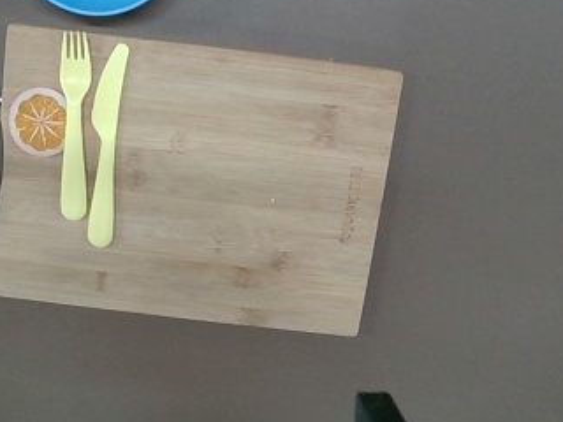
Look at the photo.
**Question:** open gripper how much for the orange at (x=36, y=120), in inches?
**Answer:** In reality, the orange at (x=36, y=120) is 1.9 inches wide.

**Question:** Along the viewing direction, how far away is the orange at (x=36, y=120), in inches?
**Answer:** In camera coordinates, the orange at (x=36, y=120) has a depth of 22.3 inches.

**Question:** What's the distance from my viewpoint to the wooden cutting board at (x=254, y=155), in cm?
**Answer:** Measured from the camera, the wooden cutting board at (x=254, y=155) is 57.6 centimetres away.

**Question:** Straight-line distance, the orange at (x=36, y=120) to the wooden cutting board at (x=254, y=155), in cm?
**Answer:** The direct distance between the orange at (x=36, y=120) and the wooden cutting board at (x=254, y=155) works out to 18.4 centimetres.

